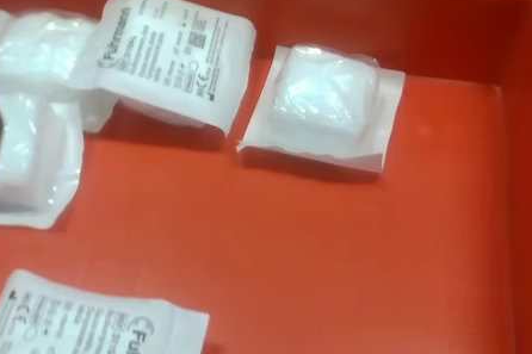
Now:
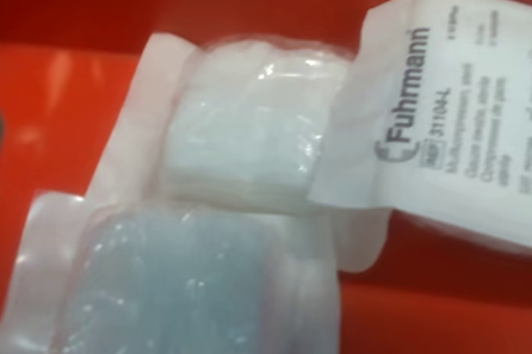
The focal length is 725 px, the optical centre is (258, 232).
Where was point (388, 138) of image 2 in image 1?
[104, 58]
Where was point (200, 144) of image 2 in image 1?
[11, 61]
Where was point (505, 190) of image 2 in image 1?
[156, 83]
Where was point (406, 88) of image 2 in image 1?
[115, 35]
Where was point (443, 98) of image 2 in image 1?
[132, 40]
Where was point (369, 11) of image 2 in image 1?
[108, 0]
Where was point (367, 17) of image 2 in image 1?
[107, 3]
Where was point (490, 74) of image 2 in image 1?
[157, 30]
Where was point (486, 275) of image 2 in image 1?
[161, 134]
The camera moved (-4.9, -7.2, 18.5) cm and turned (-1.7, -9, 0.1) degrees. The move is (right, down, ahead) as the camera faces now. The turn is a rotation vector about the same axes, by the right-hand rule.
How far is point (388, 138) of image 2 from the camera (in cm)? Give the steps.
Same point in image 1: (104, 58)
Lens distortion: small
With the camera's turn undone = (104, 58) rotated by (1.7, 9, -0.1) degrees = (219, 39)
Parallax in x = 219 - 388 = -169 px
Pixels from centre = 219 - 258 = -39 px
Depth = (focal length × move right - pixels from centre × move ahead) / parallax = (725 × (-4.9) - (-39) × 18.5) / (-169) = (-3552.5 - (-721.5)) / (-169) = -2831 / (-169) = 16.8 cm
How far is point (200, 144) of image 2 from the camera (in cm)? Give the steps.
Same point in image 1: (11, 61)
Lens distortion: small
With the camera's turn undone = (11, 61) rotated by (1.7, 9, -0.1) degrees = (131, 46)
Parallax in y = 46 - 144 = -98 px
Pixels from centre = 46 - 232 = -186 px
Depth = (focal length × move down - pixels from centre × move ahead) / parallax = (725 × (-7.2) - (-186) × 18.5) / (-98) = (-5220 - (-3441)) / (-98) = -1779 / (-98) = 18.2 cm
